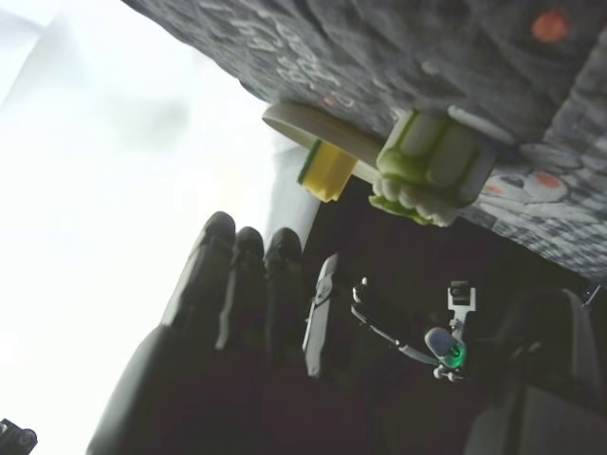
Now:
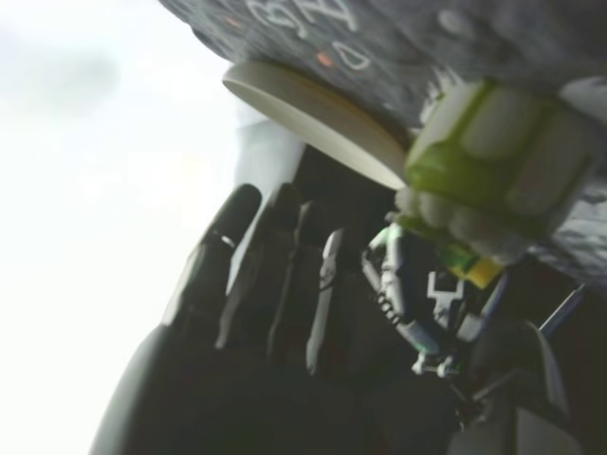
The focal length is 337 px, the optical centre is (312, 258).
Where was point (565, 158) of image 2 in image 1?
[459, 152]
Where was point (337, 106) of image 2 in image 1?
[343, 132]
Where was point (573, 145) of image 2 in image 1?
[463, 144]
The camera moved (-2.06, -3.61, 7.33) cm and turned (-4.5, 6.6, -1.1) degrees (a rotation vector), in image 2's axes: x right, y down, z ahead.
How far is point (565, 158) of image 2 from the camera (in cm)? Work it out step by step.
Match in image 1: (459, 152)
Lens distortion: too large to triangulate
Estimated depth ≈ 9.8 cm
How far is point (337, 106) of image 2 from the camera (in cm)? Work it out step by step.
Match in image 1: (343, 132)
Lens distortion: small
Without the rotation = (343, 132) rotated by (4.5, -6.6, 1.1) degrees = (307, 102)
Disparity in x = 307 − 337 = -30 px
Pixels from centre = 307 − 312 = -5 px
Depth = (focal length × move right − pixels from centre × move ahead) / disparity = (337 × (-2.06) − (-5) × 7.33) / (-30) = (-694.22 − (-36.65)) / (-30) = -657.57 / (-30) = 21.9 cm
